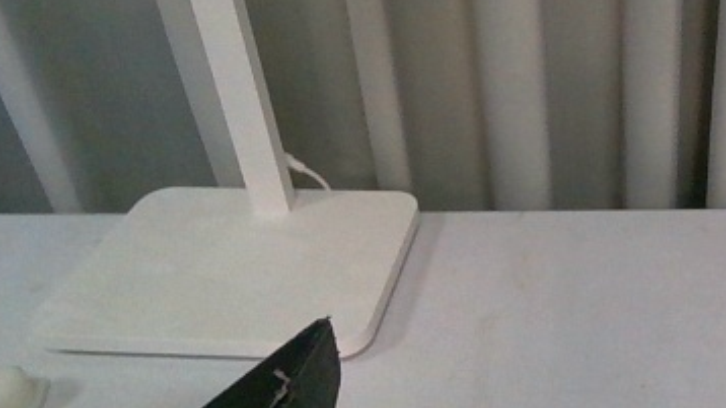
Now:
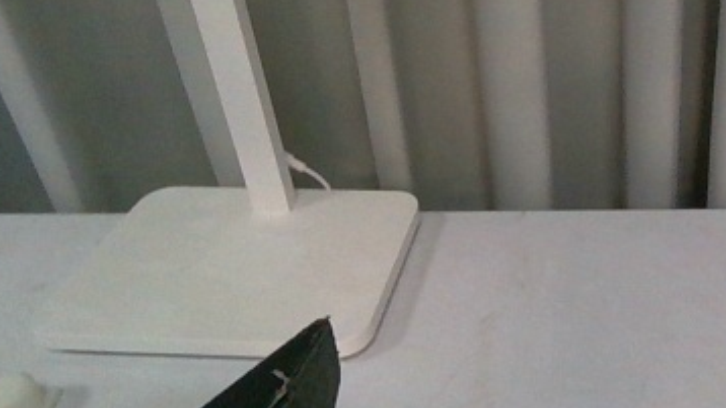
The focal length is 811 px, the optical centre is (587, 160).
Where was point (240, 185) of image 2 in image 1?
[239, 186]
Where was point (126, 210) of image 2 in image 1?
[125, 210]
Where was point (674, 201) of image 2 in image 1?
[673, 202]
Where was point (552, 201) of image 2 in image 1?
[551, 202]
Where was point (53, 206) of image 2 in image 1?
[52, 206]
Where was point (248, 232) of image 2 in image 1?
[247, 232]
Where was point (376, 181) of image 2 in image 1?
[375, 181]
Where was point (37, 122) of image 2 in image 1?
[36, 123]
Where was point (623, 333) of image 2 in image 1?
[623, 333]
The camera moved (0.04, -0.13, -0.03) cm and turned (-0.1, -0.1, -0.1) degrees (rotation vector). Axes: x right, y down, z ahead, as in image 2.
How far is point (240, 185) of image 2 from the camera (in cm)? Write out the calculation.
In image 1: (239, 186)
Lens distortion: small
With the camera's turn undone = (239, 186) rotated by (0.1, 0.1, 0.1) degrees = (241, 184)
Parallax in x = 241 − 240 = 1 px, too small to triangulate
Depth ≈ 63.7 cm
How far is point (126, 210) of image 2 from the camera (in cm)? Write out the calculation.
In image 1: (125, 210)
Lens distortion: small
With the camera's turn undone = (125, 210) rotated by (0.1, 0.1, 0.1) degrees = (127, 208)
Parallax in y = 208 − 210 = -2 px, too small to triangulate
Depth ≈ 68.2 cm
